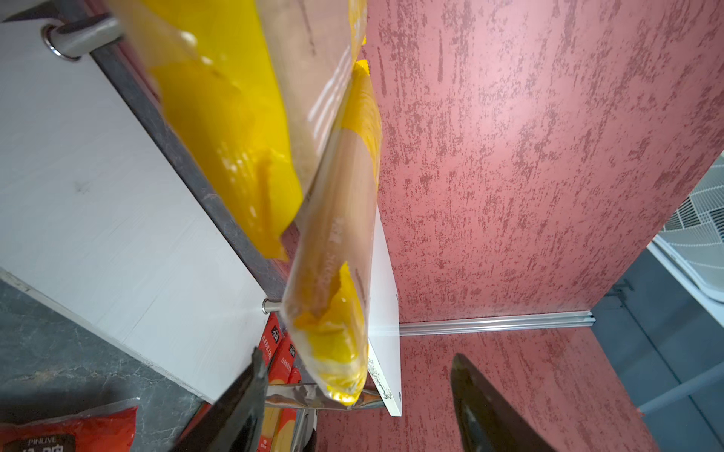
Starting from the current fingertip position, how should the arm move in the gripper frame to reach the long yellow cellophane spaghetti pack @ (247,64)?
0.9 in to the left, 3.6 in up and 0.1 in forward
Exercise: find the lateral displacement from the fingertips to the red short-pasta bag @ (102,429).
10.7 in to the left
Wrist camera view: which way, up or down, to aim the gripper at the red short-pasta bag @ (102,429)?
Down
